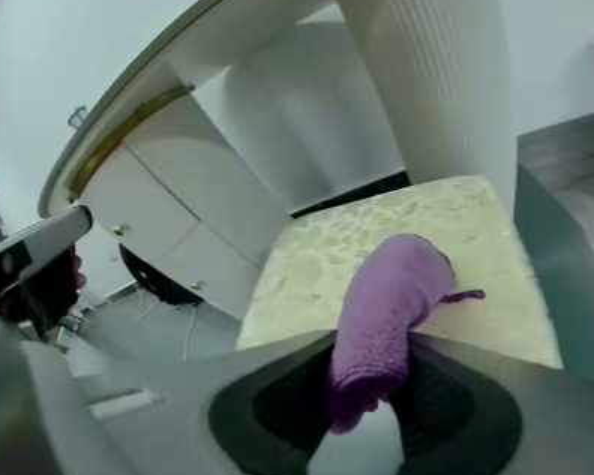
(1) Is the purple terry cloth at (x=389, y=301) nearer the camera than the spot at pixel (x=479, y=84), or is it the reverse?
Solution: The purple terry cloth at (x=389, y=301)
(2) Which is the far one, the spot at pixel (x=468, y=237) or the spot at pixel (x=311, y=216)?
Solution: The spot at pixel (x=311, y=216)
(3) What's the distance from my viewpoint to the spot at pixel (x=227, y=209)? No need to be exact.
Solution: 55 centimetres
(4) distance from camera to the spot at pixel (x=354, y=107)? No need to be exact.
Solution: 68 centimetres
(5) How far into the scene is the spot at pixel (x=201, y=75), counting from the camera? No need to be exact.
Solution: 58 centimetres
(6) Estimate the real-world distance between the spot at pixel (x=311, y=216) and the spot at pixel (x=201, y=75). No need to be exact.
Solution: 57 centimetres
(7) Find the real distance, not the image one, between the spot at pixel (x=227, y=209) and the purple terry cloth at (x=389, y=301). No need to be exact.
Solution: 52 centimetres
